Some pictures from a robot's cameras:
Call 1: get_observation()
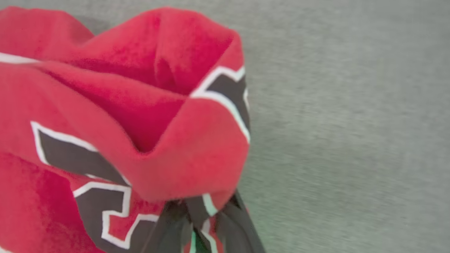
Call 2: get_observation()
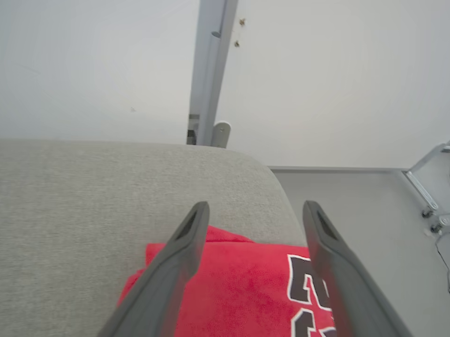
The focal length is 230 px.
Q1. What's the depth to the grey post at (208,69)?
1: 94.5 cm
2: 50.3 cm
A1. 2

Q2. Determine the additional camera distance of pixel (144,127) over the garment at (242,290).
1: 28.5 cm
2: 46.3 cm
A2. 1

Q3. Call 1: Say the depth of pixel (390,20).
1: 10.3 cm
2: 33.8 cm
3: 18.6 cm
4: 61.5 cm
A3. 3

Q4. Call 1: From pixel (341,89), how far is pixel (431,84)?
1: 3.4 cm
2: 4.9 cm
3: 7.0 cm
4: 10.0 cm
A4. 3

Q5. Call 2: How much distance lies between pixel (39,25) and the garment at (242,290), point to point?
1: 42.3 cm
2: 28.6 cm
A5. 1

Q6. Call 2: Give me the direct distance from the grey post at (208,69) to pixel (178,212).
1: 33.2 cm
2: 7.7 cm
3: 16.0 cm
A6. 1

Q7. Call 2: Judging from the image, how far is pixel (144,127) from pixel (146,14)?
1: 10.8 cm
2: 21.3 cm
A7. 2

